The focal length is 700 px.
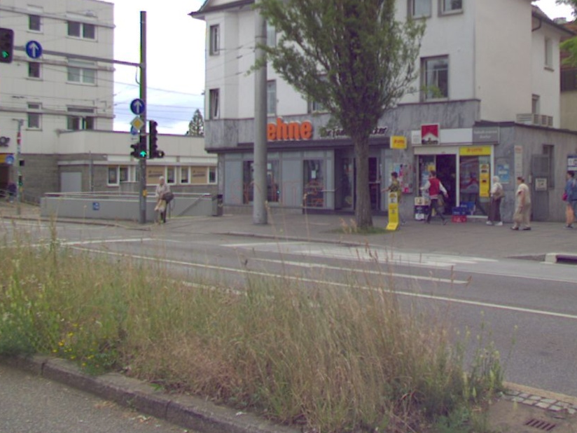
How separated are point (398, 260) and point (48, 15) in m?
44.3

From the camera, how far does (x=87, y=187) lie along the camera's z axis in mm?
49531

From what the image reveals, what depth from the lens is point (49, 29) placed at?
168 feet

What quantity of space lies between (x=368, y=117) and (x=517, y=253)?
21.2ft

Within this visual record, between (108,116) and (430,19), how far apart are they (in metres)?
36.0

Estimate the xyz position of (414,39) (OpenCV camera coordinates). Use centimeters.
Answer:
(367, -496, 1964)

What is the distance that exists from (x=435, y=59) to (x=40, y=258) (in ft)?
62.5

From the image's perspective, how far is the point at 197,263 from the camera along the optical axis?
13.0 meters

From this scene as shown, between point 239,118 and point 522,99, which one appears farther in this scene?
point 239,118

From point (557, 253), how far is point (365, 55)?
7522mm

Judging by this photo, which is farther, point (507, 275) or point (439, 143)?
point (439, 143)

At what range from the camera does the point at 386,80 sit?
66.7 feet

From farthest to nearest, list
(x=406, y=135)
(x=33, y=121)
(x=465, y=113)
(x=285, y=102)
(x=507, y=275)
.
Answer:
(x=33, y=121) > (x=285, y=102) > (x=406, y=135) > (x=465, y=113) > (x=507, y=275)

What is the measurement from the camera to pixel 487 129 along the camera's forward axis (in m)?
22.6

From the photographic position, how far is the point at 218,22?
32.2 m

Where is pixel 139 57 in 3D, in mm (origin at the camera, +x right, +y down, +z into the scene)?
(-5468, -5736, 25915)

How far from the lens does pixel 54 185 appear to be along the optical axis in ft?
171

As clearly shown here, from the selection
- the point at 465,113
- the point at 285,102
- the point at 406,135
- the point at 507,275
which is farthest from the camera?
the point at 285,102

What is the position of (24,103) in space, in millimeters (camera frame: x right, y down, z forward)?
(-18462, -7788, 50206)

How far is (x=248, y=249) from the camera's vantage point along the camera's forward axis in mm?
16801

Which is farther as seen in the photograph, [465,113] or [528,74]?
[528,74]

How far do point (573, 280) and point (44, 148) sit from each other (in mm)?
46426

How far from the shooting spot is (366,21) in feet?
62.7
